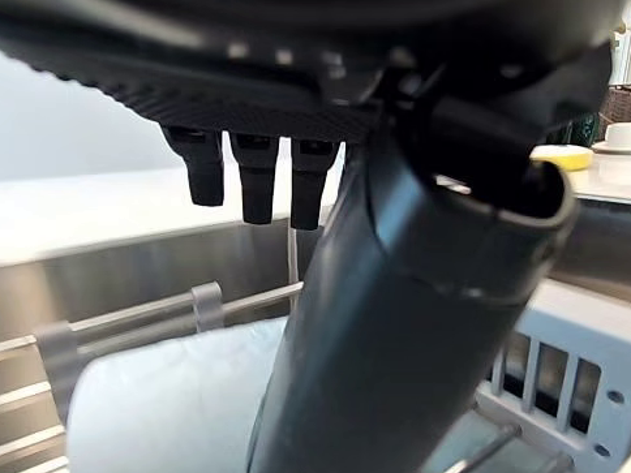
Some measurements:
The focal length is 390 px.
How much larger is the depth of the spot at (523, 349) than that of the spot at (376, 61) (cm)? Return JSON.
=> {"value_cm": 19.2}
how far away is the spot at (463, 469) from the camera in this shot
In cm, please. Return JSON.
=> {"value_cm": 21.0}
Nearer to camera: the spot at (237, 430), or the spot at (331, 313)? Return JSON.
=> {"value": "spot at (331, 313)"}
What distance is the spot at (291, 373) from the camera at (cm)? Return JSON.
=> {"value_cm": 7.6}
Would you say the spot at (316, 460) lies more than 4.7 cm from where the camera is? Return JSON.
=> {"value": true}
